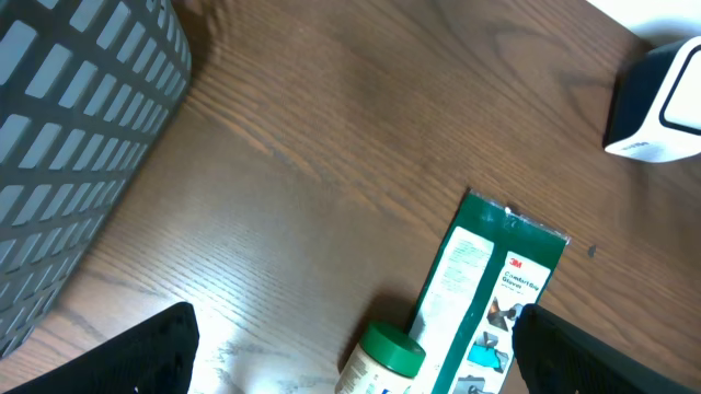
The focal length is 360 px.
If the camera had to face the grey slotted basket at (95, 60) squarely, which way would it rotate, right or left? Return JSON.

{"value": "left"}

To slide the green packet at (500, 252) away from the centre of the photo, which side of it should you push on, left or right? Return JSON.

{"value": "left"}

